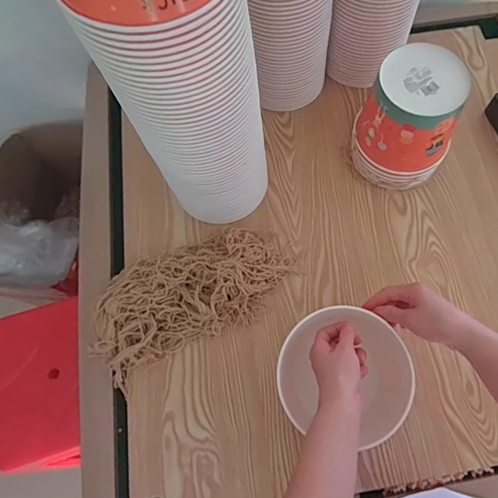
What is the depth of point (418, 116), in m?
0.584
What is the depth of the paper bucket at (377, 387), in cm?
54.3
